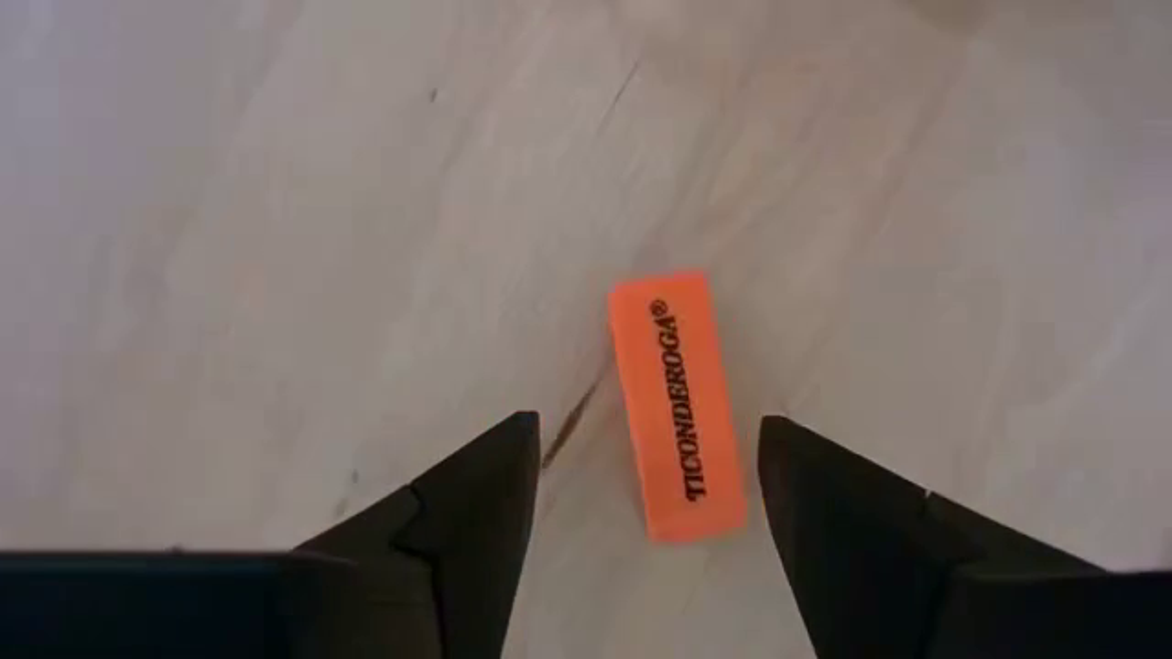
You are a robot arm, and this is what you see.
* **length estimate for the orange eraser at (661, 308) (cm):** 5.6
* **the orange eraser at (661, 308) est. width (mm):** 21
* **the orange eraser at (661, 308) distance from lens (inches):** 5.0
